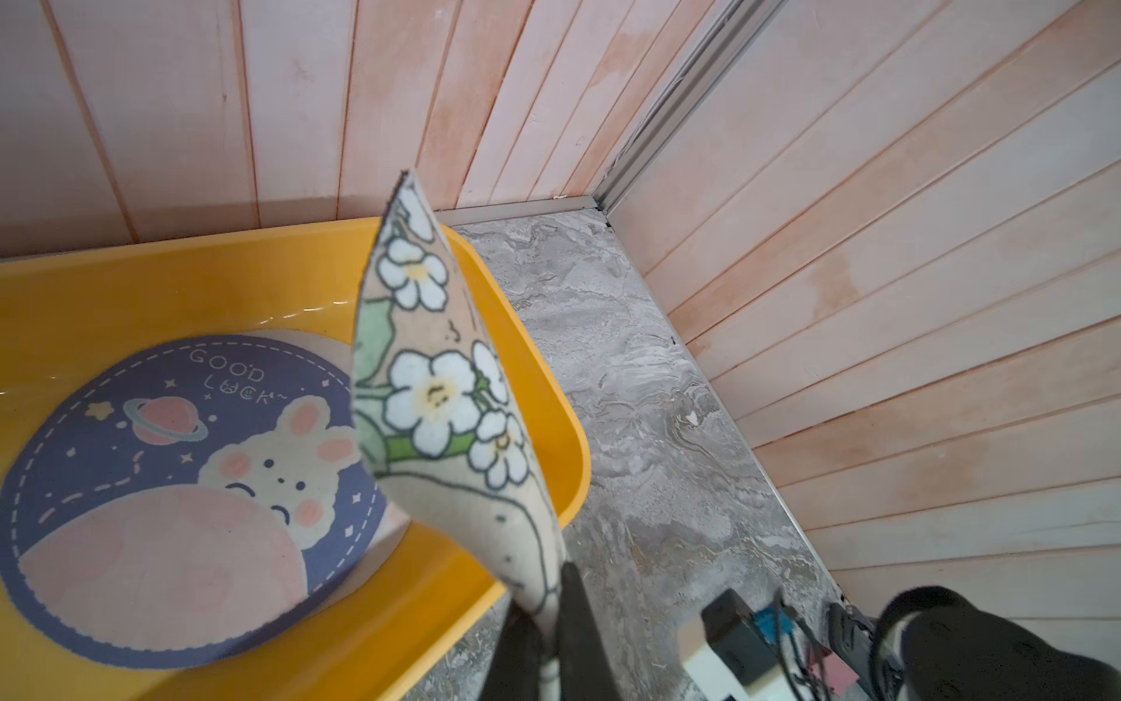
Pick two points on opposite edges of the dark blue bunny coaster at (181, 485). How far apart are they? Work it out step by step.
Physical size ≈ 17.2 cm
Edges: (139, 353), (234, 653)
Size in pixels = √((234 − 139)² + (653 − 353)²) = 315 px
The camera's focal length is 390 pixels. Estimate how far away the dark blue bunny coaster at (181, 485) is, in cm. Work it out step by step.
Depth = focal length × physical size ÷ size in pixels = 390 × 17.2 ÷ 315 = 21.3 cm
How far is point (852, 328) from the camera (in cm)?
49.6
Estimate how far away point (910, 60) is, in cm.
39.3
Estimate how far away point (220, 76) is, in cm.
22.7
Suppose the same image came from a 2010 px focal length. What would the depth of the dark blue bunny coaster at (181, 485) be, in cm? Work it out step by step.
Depth = focal length × physical size ÷ size in pixels = 2010 × 17.2 ÷ 315 = 109.8 cm
